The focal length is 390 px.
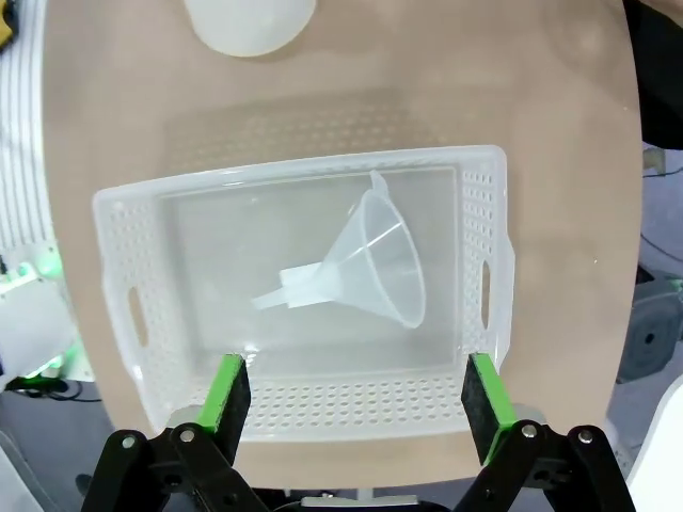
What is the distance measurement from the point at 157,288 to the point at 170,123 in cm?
14.7

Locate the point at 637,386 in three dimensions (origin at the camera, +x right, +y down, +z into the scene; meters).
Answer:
(1.298, 0.549, 1.293)

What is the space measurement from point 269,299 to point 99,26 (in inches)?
12.64

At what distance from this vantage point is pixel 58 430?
1.587 meters

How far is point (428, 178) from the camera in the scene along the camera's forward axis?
0.305m

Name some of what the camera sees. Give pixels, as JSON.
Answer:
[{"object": "clear funnel", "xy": [368, 268]}]

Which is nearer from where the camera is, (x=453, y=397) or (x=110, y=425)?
(x=453, y=397)

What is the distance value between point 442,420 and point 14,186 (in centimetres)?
68.9

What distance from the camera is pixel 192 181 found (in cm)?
24.0

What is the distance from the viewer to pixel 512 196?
306mm

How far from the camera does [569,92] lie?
0.909ft

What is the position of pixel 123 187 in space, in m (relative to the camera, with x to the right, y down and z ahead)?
(-0.156, -0.053, 0.241)

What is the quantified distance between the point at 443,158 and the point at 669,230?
67.71 inches

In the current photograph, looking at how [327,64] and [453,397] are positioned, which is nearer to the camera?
[327,64]

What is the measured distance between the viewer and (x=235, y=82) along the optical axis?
289 millimetres

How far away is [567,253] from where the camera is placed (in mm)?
316

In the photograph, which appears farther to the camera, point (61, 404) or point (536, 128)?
point (61, 404)

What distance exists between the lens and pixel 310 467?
388 millimetres
